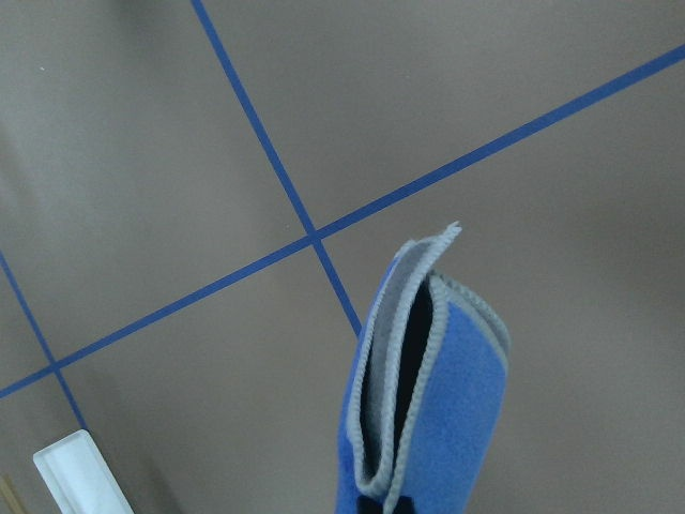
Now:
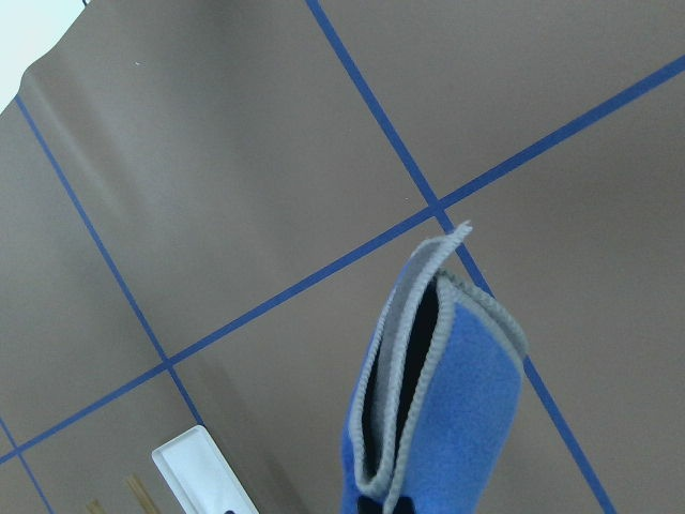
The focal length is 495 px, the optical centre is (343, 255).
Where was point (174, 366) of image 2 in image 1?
[62, 369]
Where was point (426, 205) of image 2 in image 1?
[305, 234]
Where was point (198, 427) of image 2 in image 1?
[81, 432]
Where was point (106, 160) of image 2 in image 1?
[5, 159]
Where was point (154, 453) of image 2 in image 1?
[36, 455]
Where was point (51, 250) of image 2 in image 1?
out of view
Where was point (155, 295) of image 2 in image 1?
[46, 297]
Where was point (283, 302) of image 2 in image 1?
[170, 314]
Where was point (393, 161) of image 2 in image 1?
[278, 190]
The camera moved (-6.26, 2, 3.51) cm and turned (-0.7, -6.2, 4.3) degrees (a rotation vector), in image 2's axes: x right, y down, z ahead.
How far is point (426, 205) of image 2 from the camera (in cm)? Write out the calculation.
Same point in image 1: (305, 234)
Lens distortion: small
Corrected for the turn = (305, 234) rotated by (0.7, 6.2, -4.3) degrees = (357, 229)
Shift in x = 357 - 426 = -69 px
Pixels from centre = 357 - 343 = 14 px
Depth = (focal length * move right - pixels from centre * move ahead) / shift = (495 * (-6.26) - 14 * 3.51) / (-69) = (-3098.7 - 49.14) / (-69) = -3147.84 / (-69) = 45.6 cm
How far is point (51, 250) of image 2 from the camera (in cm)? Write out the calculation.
Same point in image 1: out of view, so can't triangulate
Estimated depth: about 67.5 cm
